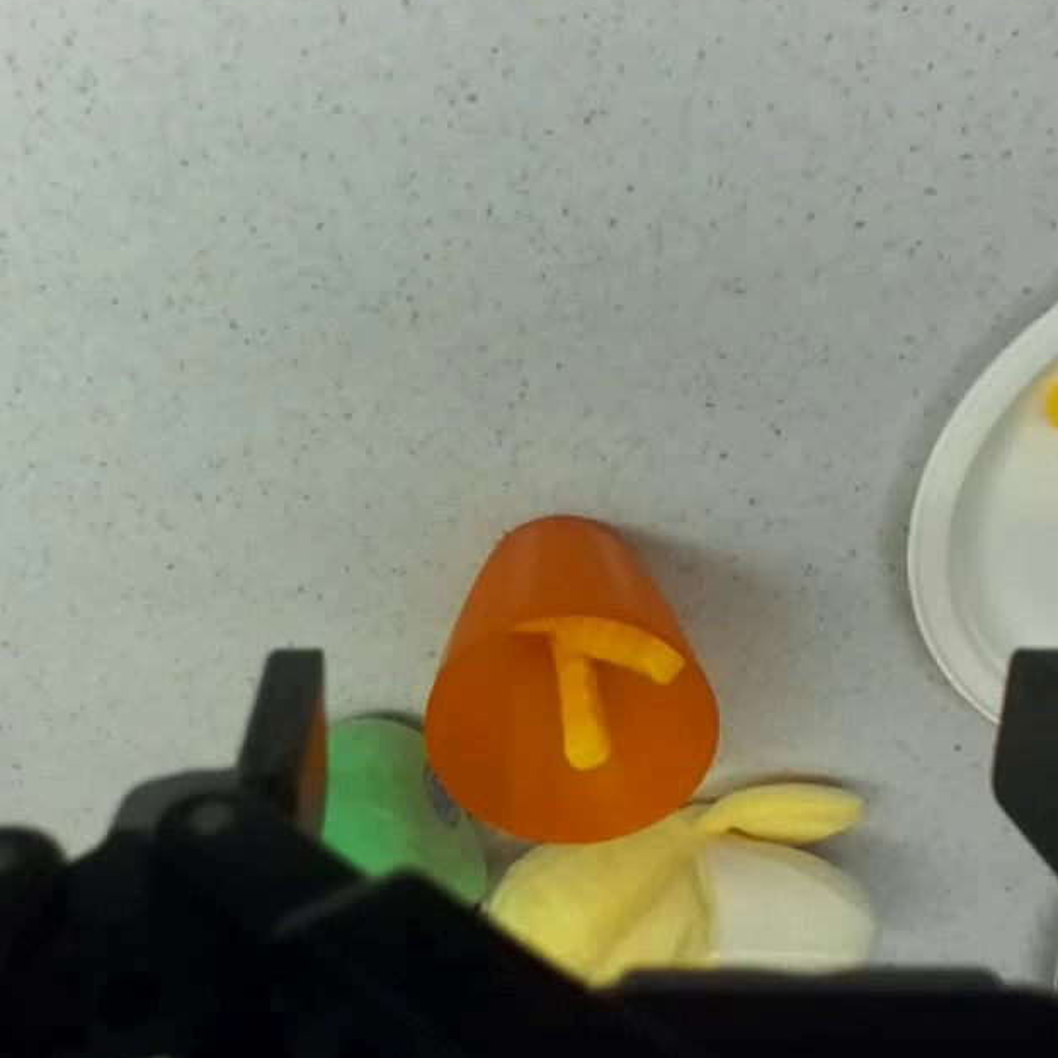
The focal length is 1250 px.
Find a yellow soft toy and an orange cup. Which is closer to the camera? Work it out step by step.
Yellow soft toy: pixel (698, 890), depth: about 40.6 cm
Orange cup: pixel (562, 572), depth: about 34.7 cm
Comparison: 34.7 < 40.6
Closer to the camera: orange cup
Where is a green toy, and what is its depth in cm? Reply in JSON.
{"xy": [395, 822], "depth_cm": 39.1}
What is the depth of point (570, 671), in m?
0.387
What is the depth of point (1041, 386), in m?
0.354
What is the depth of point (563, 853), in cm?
42.7
